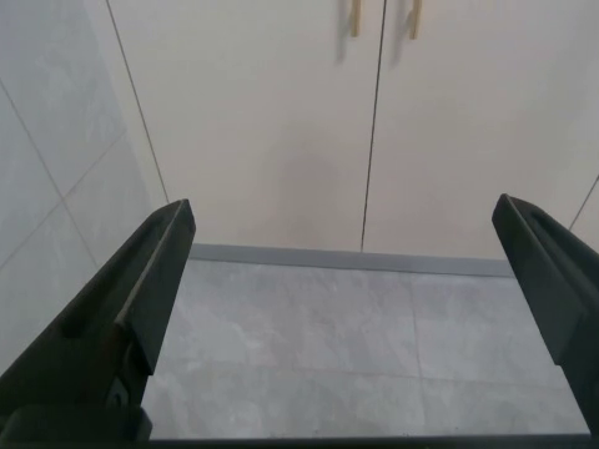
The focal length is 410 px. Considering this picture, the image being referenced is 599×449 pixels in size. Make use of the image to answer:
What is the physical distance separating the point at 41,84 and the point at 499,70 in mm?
626

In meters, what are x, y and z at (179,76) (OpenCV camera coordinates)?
(-0.190, -0.234, 0.652)

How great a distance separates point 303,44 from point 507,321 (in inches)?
28.24

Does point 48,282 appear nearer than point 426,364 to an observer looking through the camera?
Yes

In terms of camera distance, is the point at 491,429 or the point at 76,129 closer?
the point at 76,129

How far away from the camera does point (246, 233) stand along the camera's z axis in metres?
0.881

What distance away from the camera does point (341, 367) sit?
0.814m

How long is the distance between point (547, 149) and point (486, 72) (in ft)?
0.622

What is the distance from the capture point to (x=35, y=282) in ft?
1.682

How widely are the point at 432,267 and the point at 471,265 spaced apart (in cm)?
9.1

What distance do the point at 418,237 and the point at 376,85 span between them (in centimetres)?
35.4

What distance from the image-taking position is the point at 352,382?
2.589 ft

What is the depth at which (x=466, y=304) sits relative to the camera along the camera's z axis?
91.5 centimetres

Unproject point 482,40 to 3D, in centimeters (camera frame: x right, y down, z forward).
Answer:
(26.1, -26.3, 57.0)

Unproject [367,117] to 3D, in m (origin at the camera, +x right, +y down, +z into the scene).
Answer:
(0.113, -0.177, 0.672)

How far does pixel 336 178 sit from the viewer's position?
0.764 meters

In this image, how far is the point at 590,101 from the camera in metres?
0.614

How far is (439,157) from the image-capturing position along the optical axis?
710mm

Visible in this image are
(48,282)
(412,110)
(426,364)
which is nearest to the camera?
(48,282)

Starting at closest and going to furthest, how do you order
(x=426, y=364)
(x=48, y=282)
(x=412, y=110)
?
(x=48, y=282) < (x=412, y=110) < (x=426, y=364)

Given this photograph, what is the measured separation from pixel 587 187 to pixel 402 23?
1.525 feet

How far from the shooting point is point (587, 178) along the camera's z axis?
70.6cm
